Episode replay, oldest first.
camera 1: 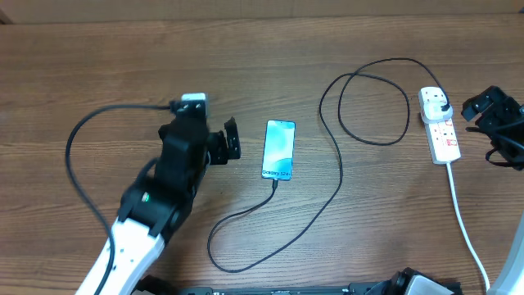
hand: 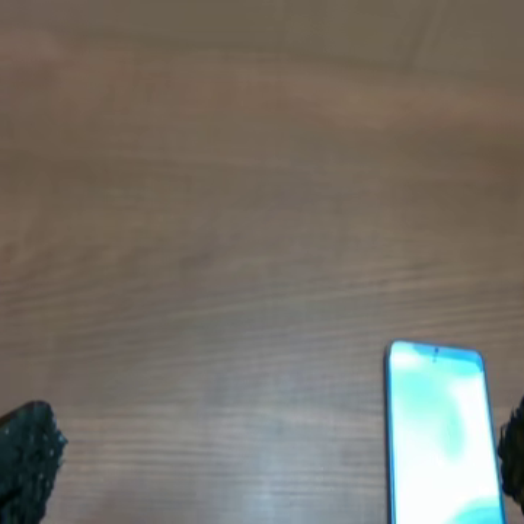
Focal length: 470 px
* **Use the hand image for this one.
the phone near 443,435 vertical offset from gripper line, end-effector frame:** 177 mm down
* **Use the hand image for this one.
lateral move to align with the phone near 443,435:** 105 mm right
